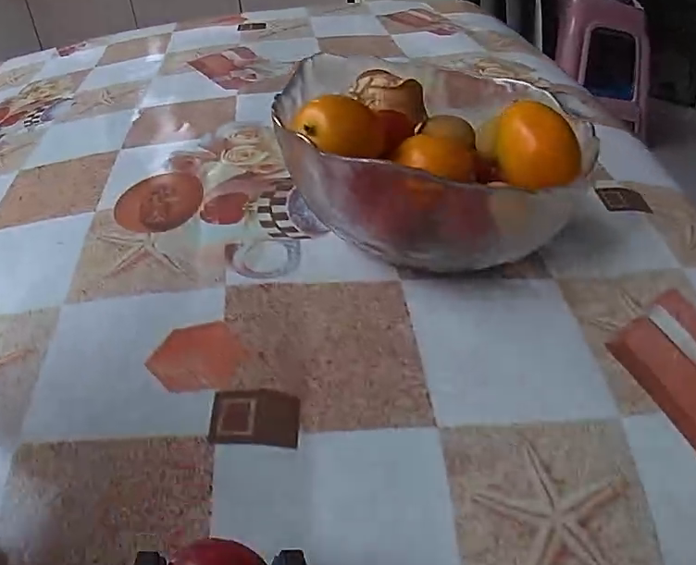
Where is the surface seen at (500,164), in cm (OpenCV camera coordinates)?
(6.0, -4.8, 21.5)

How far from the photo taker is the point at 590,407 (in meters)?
0.168

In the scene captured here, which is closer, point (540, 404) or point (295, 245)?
point (540, 404)

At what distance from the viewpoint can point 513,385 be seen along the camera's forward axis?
0.174 metres

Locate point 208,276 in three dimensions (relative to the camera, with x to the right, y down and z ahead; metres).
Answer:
(-0.052, -0.003, 0.210)

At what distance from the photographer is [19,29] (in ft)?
4.360

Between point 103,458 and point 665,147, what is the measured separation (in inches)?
79.49

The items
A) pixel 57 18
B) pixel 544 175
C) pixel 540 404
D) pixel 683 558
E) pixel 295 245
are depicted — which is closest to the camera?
pixel 683 558

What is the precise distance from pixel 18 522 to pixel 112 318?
0.084m

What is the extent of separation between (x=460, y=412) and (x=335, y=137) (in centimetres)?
10.3

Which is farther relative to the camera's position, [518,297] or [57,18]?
[57,18]

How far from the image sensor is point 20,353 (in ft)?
0.589

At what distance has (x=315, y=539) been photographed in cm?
13.2

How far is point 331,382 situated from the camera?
172 mm

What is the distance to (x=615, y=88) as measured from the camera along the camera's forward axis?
60.88 inches

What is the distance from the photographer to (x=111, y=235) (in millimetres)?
234

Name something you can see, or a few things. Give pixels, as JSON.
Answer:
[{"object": "glass bowl", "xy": [432, 229]}]

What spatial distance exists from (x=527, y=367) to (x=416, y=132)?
0.113 m
